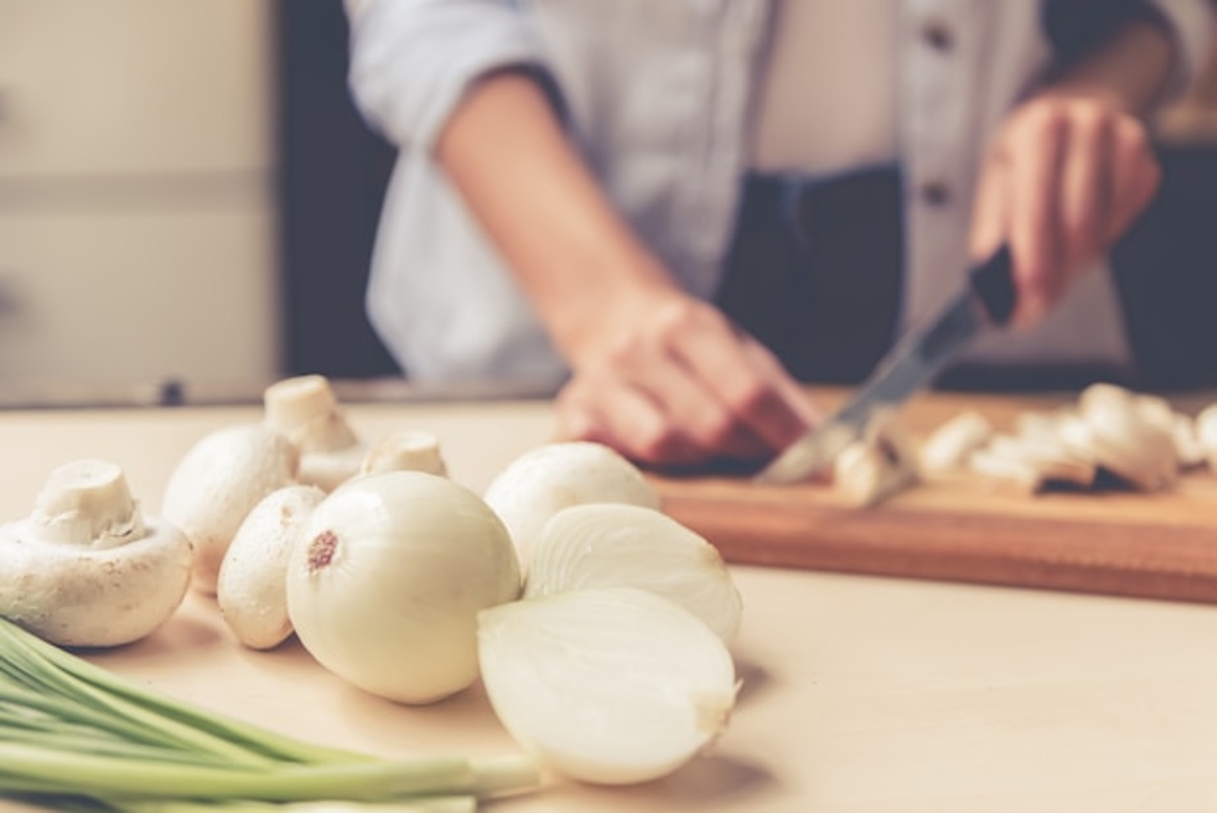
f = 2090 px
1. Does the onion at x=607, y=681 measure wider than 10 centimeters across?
no
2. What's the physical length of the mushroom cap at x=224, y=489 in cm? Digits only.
5.8
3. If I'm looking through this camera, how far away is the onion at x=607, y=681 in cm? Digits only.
58.7
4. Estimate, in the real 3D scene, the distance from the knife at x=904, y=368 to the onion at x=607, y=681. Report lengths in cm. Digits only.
35.4
